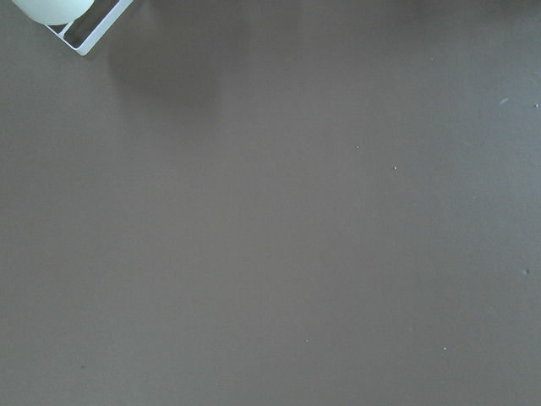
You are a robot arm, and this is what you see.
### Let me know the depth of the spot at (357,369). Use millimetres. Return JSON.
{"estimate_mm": 379}

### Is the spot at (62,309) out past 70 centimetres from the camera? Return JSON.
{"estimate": false}

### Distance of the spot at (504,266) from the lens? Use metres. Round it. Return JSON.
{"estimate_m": 0.38}

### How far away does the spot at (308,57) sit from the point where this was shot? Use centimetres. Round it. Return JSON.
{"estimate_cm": 39}

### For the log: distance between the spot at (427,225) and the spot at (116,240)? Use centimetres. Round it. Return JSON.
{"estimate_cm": 31}

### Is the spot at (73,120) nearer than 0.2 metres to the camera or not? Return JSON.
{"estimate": false}

